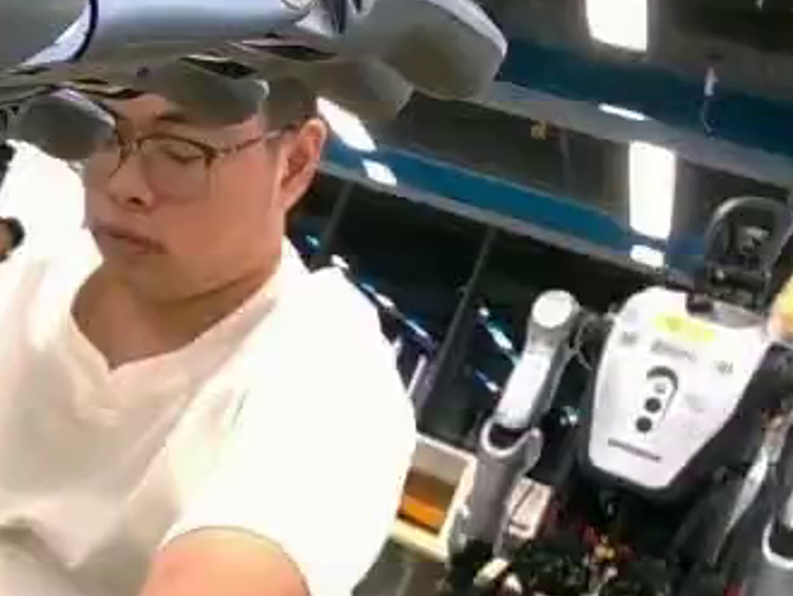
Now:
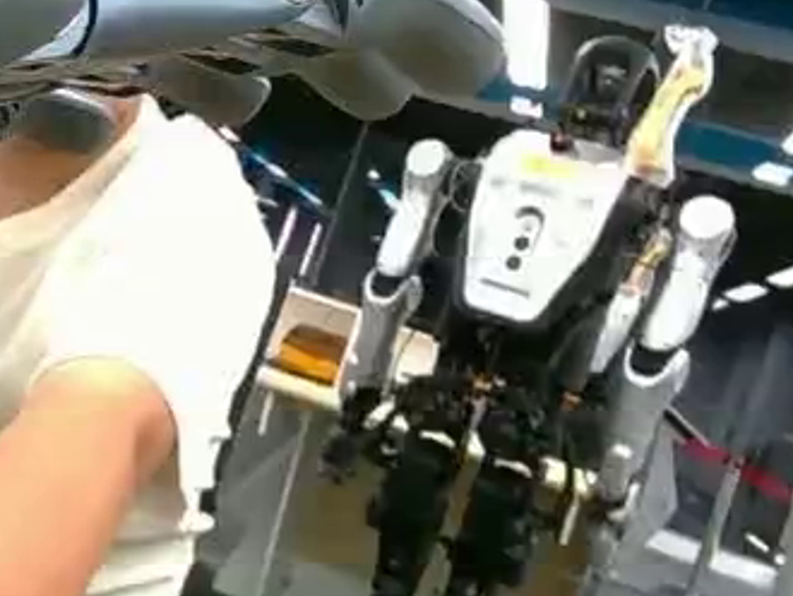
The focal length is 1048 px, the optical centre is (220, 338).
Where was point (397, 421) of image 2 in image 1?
[510, 581]
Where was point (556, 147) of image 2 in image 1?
[693, 308]
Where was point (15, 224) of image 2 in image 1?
[148, 367]
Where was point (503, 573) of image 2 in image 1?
out of view
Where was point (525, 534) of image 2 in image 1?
out of view
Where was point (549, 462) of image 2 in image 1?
out of view
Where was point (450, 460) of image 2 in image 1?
out of view
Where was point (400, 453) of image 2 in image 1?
out of view
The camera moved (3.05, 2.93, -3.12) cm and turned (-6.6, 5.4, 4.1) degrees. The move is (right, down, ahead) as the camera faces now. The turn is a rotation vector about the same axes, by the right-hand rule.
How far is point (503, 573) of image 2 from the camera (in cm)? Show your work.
In image 1: out of view, so can't triangulate
Depth ≈ 215.6 cm
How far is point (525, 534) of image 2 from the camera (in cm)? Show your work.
In image 1: out of view, so can't triangulate
Depth ≈ 214.8 cm
